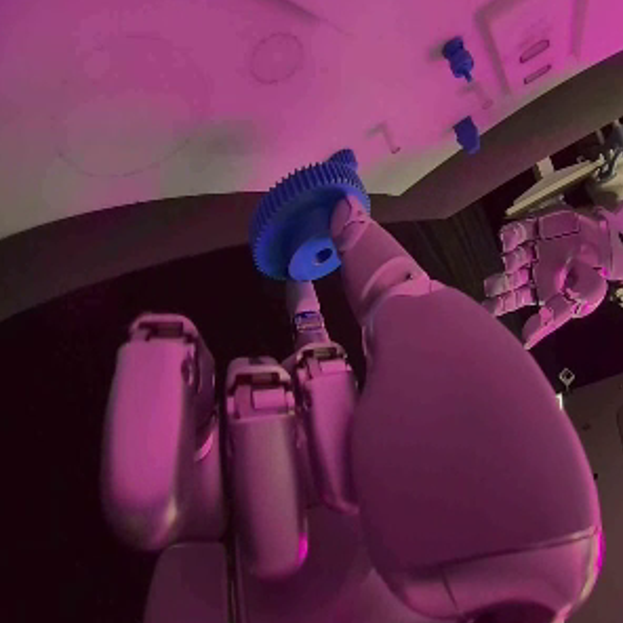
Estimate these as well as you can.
What's the extra depth of the spot at pixel (209, 190) beyond the spot at pixel (276, 45), in inches? Roughly is fine. 3 inches
What's the extra depth of the spot at pixel (440, 165) beyond the spot at pixel (417, 81), in inches? Roughly is fine. 6 inches
What's the extra depth of the spot at pixel (621, 438) beyond the spot at pixel (266, 47), in inches? Roughly is fine. 44 inches
What's the camera's distance to the spot at pixel (573, 64), in inches? Roughly is fine. 5 inches
How long would a straight line from the spot at pixel (417, 81) to the spot at pixel (209, 190) be, in inches? Roughly is fine. 6 inches
Checking: how far is the spot at pixel (621, 438) from the spot at pixel (276, 45), in inches? Roughly is fine. 110 inches
How much distance lies between the spot at pixel (440, 165) and the spot at pixel (266, 47), point to point, in inches? Roughly is fine. 11 inches
